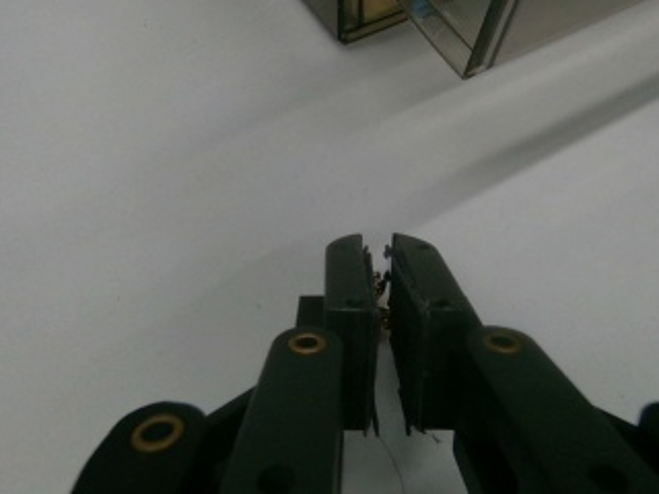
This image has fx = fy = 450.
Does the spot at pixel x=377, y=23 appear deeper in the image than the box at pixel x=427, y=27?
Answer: Yep.
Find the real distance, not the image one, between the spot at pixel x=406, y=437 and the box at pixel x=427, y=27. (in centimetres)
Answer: 10.0
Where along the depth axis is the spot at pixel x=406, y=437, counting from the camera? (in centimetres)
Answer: 10.5
